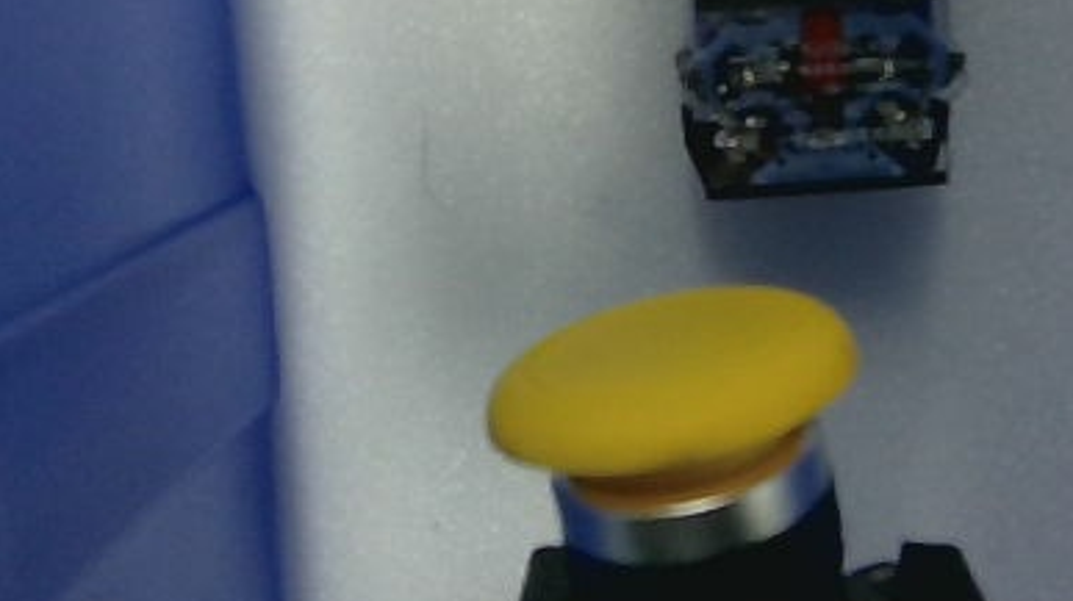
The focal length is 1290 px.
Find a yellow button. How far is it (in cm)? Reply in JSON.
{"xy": [672, 383], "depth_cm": 14.4}
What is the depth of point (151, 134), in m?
0.167
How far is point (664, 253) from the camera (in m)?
0.202
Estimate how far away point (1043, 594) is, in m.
0.209
